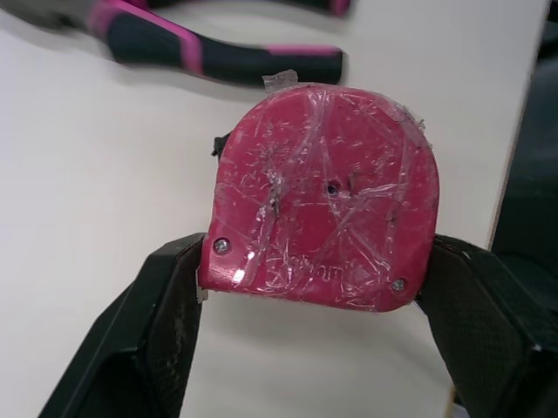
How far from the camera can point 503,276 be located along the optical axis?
0.068 meters

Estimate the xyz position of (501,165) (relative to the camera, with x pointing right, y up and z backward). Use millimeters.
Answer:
(83, 17, -127)

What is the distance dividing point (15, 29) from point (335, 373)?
0.180m

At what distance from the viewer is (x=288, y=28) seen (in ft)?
0.451

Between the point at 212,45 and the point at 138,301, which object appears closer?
the point at 138,301

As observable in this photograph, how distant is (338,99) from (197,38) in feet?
0.225

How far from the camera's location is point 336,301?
0.083 metres

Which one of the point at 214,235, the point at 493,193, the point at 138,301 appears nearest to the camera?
the point at 138,301

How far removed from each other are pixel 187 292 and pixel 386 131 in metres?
0.064

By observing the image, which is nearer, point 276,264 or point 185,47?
point 276,264

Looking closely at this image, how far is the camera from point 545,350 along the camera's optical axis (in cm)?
5.4

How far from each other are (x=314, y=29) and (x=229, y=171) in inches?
3.37

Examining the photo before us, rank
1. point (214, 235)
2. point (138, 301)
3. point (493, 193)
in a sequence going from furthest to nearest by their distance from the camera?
point (493, 193) → point (214, 235) → point (138, 301)

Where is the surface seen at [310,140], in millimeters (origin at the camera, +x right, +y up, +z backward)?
(8, 18, -87)

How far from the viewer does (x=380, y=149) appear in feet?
0.285

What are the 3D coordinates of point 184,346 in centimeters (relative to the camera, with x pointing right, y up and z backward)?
(-2.2, -3.2, -7.9)

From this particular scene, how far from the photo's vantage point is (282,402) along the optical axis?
0.095m

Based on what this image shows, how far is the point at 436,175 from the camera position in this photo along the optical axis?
0.086 meters

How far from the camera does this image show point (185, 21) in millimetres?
138

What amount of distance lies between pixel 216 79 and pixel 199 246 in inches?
2.95

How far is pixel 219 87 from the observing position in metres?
0.134

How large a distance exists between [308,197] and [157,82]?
0.088m

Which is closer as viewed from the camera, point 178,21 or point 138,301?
point 138,301
